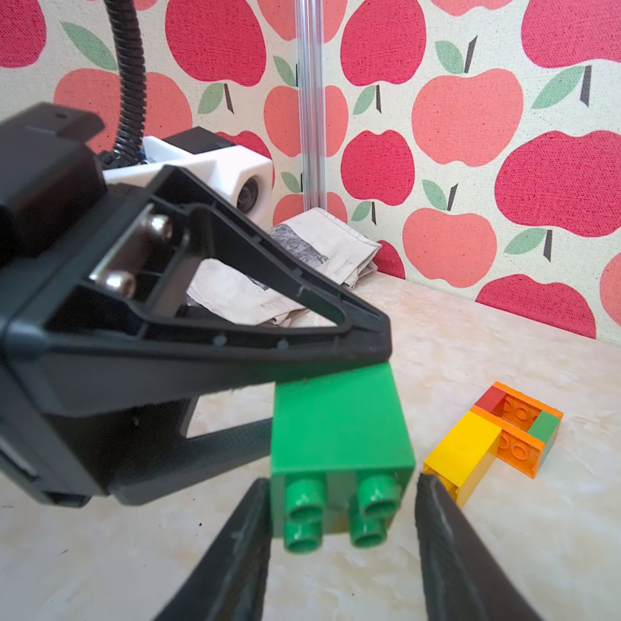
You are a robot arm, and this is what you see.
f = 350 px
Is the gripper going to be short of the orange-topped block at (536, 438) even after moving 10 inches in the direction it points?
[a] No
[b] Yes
[a]
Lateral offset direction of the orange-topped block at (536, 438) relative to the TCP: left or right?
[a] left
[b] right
[b]
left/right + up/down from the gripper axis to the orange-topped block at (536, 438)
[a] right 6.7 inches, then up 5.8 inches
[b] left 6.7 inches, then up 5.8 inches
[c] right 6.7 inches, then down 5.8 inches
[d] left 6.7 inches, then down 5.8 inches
[c]
